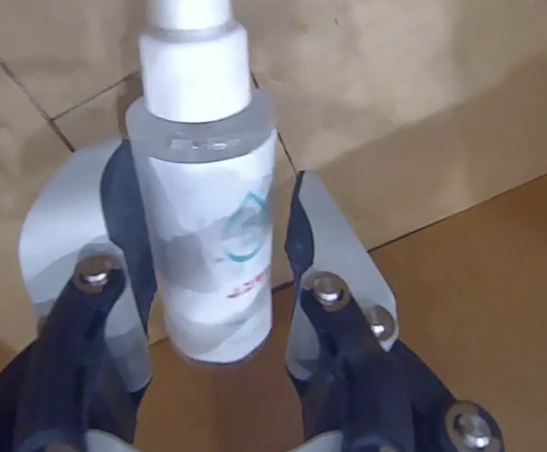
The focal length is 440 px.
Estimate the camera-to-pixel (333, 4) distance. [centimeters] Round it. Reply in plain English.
Roughly 12cm.
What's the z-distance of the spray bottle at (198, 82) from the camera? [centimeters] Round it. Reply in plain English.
Somewhere near 10cm.
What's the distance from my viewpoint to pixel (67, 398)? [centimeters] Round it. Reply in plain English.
7cm, roughly.
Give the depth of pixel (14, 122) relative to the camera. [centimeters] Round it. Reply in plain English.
Estimated at 12cm.
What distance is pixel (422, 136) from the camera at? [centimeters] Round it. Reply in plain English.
Pixel (422, 136) sits about 15cm away.
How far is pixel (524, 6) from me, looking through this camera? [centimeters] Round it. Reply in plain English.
Somewhere near 13cm.
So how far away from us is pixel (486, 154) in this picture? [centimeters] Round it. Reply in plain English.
Pixel (486, 154) sits about 17cm away.
